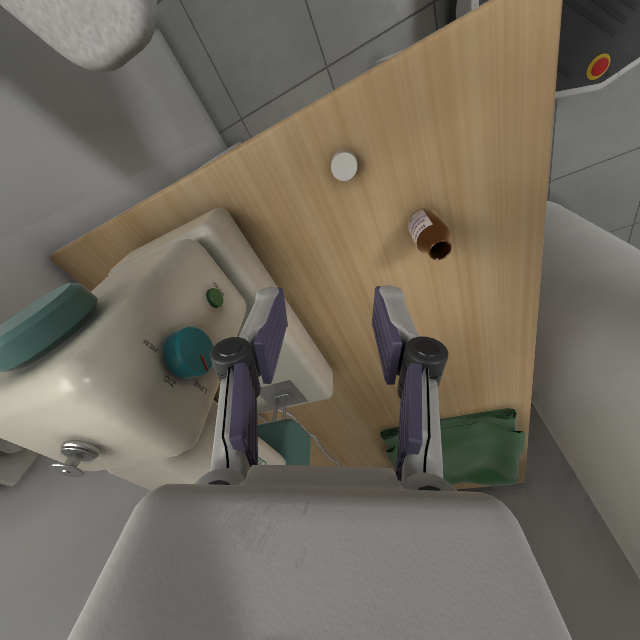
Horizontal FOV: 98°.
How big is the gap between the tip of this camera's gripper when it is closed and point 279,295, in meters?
0.027

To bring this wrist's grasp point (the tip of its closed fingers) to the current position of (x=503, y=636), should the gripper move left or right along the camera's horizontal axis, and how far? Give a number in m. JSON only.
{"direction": "right", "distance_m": 0.020}

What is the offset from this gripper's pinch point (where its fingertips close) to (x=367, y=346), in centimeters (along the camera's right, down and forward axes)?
(7.8, 4.6, 34.4)

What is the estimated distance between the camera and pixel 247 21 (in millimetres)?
819

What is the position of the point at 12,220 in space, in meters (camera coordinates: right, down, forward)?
(-0.404, -0.131, 0.362)

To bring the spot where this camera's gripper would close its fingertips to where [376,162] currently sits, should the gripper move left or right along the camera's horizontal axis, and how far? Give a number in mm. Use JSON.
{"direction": "right", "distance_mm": 56}

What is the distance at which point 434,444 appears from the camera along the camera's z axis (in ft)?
0.257

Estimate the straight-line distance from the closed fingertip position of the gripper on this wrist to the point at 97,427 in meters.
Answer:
0.168

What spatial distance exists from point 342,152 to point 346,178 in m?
0.024

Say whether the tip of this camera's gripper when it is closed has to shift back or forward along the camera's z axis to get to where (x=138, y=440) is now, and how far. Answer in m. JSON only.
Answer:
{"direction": "forward", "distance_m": 0.052}

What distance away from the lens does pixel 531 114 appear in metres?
0.262

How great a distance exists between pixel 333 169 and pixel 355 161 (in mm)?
23

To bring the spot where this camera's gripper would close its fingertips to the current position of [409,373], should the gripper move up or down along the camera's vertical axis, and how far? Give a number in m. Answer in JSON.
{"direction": "down", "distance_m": 0.018}

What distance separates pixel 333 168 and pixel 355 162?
0.023 metres

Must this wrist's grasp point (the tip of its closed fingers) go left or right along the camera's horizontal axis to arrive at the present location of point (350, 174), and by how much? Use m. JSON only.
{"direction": "right", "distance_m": 0.028}

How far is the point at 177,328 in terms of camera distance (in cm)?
22.3

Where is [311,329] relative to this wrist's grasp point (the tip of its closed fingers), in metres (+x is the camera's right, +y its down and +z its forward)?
(-0.018, 0.015, 0.321)

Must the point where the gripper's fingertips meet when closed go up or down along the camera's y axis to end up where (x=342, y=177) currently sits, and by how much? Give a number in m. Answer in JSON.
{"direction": "up", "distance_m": 0.151}

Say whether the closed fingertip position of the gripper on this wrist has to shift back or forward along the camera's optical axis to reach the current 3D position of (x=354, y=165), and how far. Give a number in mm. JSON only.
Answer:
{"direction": "forward", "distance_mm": 147}

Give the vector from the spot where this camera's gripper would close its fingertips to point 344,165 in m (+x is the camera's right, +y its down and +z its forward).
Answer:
(0.021, -0.160, 0.147)
